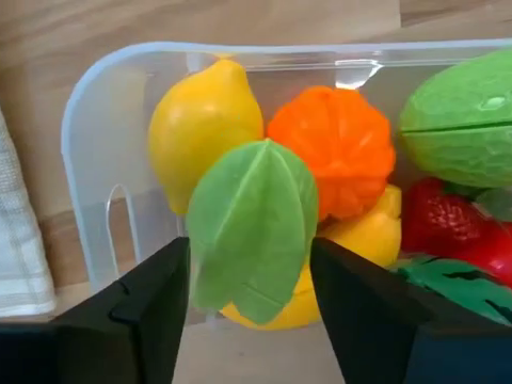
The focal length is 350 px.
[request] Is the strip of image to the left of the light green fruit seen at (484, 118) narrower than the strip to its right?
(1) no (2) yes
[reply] 1
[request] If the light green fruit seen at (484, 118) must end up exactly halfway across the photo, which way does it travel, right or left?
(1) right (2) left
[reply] 2
